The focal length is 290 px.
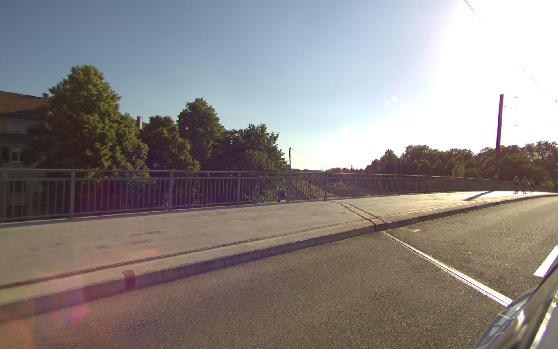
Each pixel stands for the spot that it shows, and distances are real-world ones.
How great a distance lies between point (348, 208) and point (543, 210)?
9364 mm

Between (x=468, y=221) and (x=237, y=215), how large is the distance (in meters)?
7.25

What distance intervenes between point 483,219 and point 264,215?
7541 mm

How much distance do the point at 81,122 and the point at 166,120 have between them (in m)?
12.3

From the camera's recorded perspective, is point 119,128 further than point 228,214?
Yes

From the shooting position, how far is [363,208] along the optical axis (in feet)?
33.1

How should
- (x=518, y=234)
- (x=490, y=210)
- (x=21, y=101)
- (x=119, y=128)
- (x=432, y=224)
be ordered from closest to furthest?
1. (x=518, y=234)
2. (x=432, y=224)
3. (x=490, y=210)
4. (x=119, y=128)
5. (x=21, y=101)

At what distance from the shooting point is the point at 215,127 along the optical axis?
49497 mm

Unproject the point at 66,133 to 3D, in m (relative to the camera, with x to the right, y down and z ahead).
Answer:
(-20.93, -3.63, 28.90)

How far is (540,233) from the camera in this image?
7.47 metres

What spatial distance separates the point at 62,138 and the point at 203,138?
22101 mm

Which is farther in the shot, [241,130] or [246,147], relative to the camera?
[241,130]

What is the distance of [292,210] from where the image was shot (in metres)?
9.17

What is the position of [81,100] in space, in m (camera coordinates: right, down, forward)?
(-17.83, -6.22, 26.52)

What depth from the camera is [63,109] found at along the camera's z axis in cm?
2469

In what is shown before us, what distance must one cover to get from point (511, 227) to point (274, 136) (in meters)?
31.8

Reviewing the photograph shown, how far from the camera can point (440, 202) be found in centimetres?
1288

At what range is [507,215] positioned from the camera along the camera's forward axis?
35.1 ft

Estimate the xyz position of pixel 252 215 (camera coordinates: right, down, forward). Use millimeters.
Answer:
(-650, 1190, 8095)

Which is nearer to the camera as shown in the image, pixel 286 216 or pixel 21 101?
pixel 286 216

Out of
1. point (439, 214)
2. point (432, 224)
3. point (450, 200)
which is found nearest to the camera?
point (432, 224)

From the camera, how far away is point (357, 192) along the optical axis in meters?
14.9

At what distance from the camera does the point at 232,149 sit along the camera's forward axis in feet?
112
